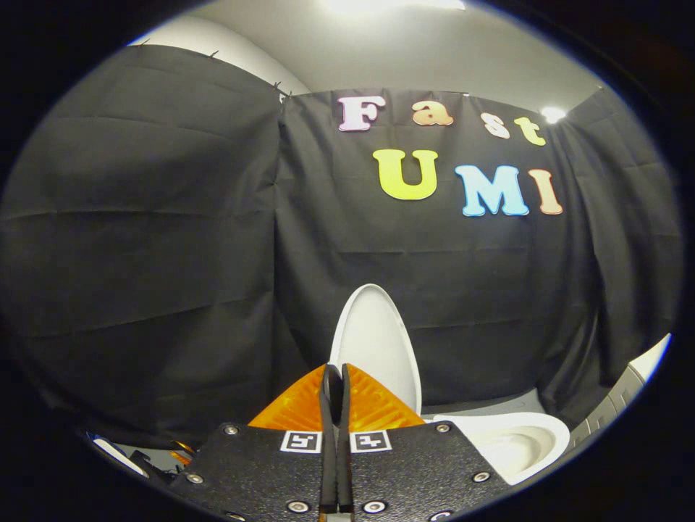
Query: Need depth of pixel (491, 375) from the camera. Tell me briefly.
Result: Somewhere near 35.2 inches.
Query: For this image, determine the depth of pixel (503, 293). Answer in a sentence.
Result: Pixel (503, 293) sits about 38.0 inches away.
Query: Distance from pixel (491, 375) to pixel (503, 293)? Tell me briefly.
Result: approx 18.9 inches
